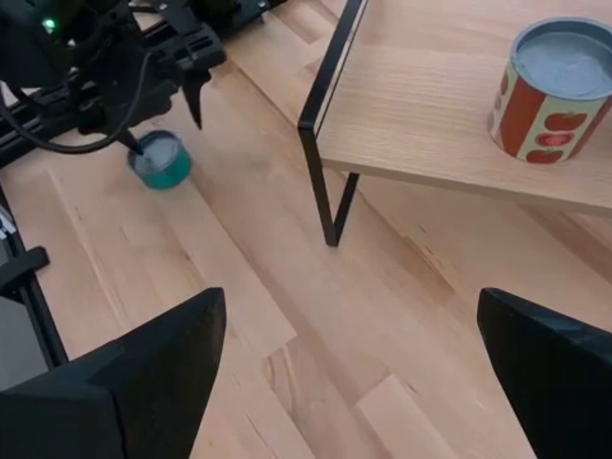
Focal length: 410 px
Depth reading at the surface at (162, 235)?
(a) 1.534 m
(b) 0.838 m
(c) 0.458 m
c
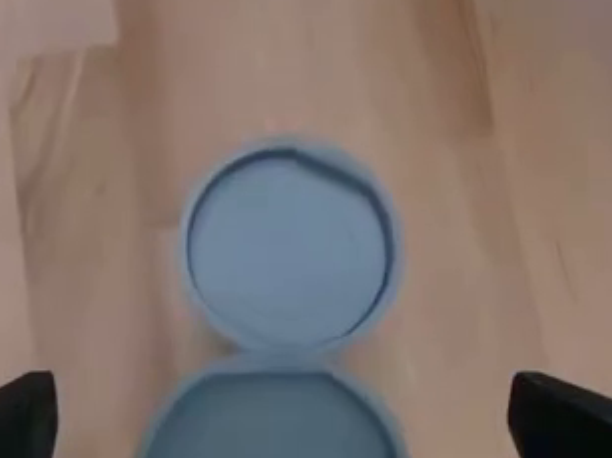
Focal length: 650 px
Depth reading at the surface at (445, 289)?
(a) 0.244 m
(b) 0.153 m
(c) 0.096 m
a
